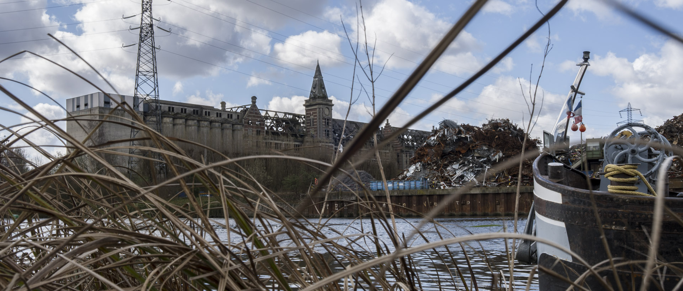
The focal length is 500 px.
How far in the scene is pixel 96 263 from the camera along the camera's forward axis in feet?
3.58

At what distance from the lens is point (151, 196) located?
81 centimetres

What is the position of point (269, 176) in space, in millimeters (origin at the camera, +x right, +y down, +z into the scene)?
(-3974, 1699, 27609)

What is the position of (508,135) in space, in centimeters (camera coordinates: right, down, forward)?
(726, -43, 2188)

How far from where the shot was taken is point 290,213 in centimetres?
96

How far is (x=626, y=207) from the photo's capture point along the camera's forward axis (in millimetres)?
3080

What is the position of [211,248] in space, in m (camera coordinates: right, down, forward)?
(-0.22, 0.18, 0.87)

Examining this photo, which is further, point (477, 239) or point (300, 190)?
point (300, 190)

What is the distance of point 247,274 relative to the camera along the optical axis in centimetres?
80

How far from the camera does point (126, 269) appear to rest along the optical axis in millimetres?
867

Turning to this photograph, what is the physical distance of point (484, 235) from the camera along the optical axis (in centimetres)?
50

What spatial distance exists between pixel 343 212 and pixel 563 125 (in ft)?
56.0

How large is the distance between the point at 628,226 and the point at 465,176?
60.7 ft

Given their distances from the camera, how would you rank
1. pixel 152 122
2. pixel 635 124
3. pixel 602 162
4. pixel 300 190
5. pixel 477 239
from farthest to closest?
1. pixel 152 122
2. pixel 300 190
3. pixel 602 162
4. pixel 635 124
5. pixel 477 239

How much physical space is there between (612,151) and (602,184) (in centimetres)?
48

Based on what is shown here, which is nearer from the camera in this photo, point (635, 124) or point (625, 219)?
point (625, 219)

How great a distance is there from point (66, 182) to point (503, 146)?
21.8 metres

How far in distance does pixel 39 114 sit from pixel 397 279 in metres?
0.72

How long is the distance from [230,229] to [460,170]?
21495 mm

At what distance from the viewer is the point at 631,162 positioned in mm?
4180

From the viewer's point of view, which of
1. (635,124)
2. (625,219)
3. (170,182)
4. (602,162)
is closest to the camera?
(170,182)

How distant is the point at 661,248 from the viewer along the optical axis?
3039 mm

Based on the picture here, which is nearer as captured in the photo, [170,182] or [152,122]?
[170,182]
